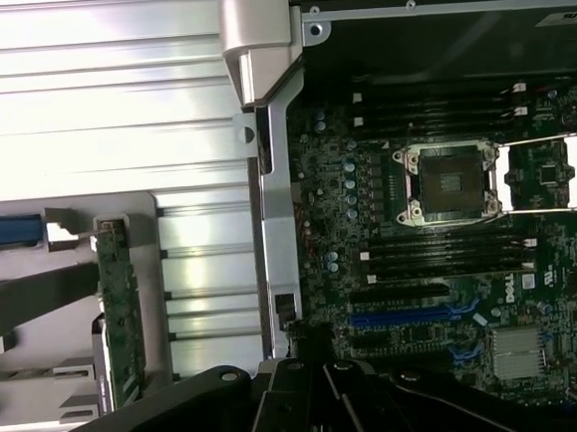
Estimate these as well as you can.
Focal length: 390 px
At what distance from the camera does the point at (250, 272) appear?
0.369 meters
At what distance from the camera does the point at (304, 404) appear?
0.085 meters
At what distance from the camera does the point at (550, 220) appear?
0.356 meters
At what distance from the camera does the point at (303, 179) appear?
0.351 meters
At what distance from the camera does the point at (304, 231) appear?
0.343 meters
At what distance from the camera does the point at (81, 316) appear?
0.362 meters
